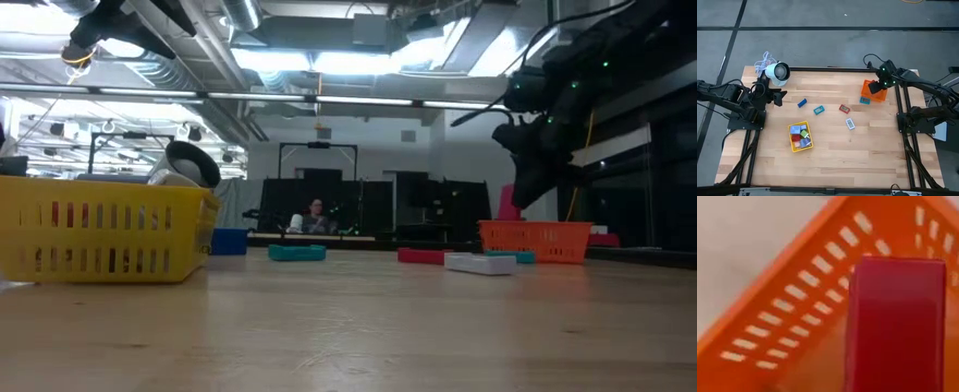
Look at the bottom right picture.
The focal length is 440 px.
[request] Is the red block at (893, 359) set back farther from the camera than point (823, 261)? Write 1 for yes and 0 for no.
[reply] 0
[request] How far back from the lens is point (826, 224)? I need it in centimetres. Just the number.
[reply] 14.6
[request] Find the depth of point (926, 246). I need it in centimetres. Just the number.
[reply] 16.6
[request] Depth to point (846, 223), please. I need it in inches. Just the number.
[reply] 5.9
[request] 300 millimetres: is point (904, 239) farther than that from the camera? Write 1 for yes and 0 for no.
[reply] 0
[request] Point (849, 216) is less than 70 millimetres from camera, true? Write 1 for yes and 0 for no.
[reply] 0
